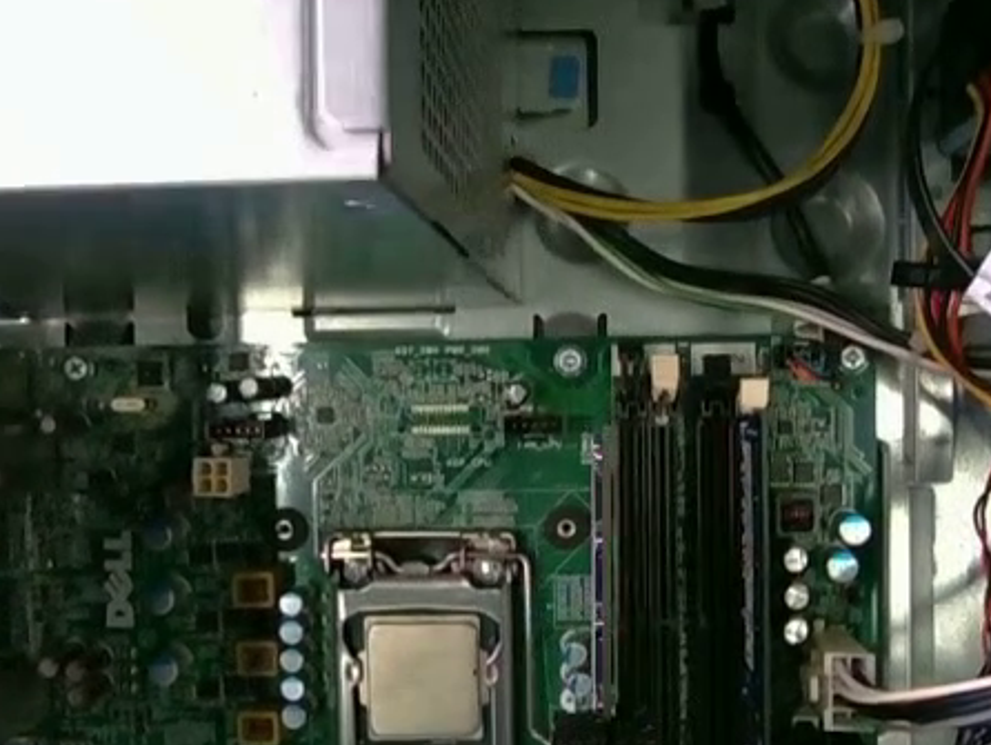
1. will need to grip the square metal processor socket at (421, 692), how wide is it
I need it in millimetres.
30mm
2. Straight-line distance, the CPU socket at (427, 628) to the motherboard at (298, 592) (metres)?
0.036m
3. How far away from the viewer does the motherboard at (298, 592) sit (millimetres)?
231mm
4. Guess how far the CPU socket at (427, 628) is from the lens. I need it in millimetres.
225mm
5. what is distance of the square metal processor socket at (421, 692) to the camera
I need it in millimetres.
226mm
